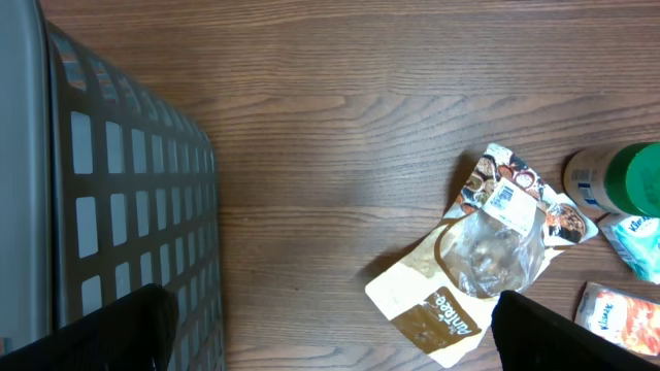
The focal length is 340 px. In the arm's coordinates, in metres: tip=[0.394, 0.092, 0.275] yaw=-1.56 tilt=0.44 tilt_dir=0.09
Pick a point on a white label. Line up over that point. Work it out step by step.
White label: at (513, 202)
Spot straight below the gripper: (338, 213)
Offset right in the image ~ 0.167 m
Offset up in the image ~ 0.017 m
Image right, in the arm's axes = (cos(yaw), sin(yaw)) = (cos(-1.56), sin(-1.56)) = (0.011, -1.000)
Image up, in the arm's axes = (-sin(yaw), cos(yaw)) = (1.000, 0.011)
Move = offset right * image right + offset up * image up = 0.167 * (0.011, -1.000) + 0.017 * (1.000, 0.011) = (0.019, -0.167) m
Goal = tip + move = (0.394, 0.092) + (0.019, -0.167) = (0.413, -0.075) m
Distance to move = sqrt(0.019**2 + (-0.167)**2) = 0.168 m
Lined up before moving (within 0.02 m)? 0.168 >= 0.02, so no
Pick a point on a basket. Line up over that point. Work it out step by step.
Basket: at (123, 206)
Spot straight below the gripper: (338, 213)
Offset right in the image ~ -0.105 m
Offset up in the image ~ 0.021 m
Image right, in the arm's axes = (cos(yaw), sin(yaw)) = (cos(-1.56), sin(-1.56)) = (0.011, -1.000)
Image up, in the arm's axes = (-sin(yaw), cos(yaw)) = (1.000, 0.011)
Move = offset right * image right + offset up * image up = -0.105 * (0.011, -1.000) + 0.021 * (1.000, 0.011) = (0.020, 0.105) m
Goal = tip + move = (0.394, 0.092) + (0.020, 0.105) = (0.414, 0.197) m
Distance to move = sqrt(0.020**2 + 0.105**2) = 0.107 m
Lined up before moving (within 0.02 m)? 0.107 >= 0.02, so no
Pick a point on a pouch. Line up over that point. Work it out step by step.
Pouch: at (485, 257)
Spot straight below the gripper: (338, 213)
Offset right in the image ~ 0.148 m
Offset up in the image ~ -0.039 m
Image right, in the arm's axes = (cos(yaw), sin(yaw)) = (cos(-1.56), sin(-1.56)) = (0.011, -1.000)
Image up, in the arm's axes = (-sin(yaw), cos(yaw)) = (1.000, 0.011)
Move = offset right * image right + offset up * image up = 0.148 * (0.011, -1.000) + (-0.039) * (1.000, 0.011) = (-0.037, -0.148) m
Goal = tip + move = (0.394, 0.092) + (-0.037, -0.148) = (0.357, -0.056) m
Distance to move = sqrt((-0.037)**2 + (-0.148)**2) = 0.153 m
Lined up before moving (within 0.02 m)? 0.153 >= 0.02, so no
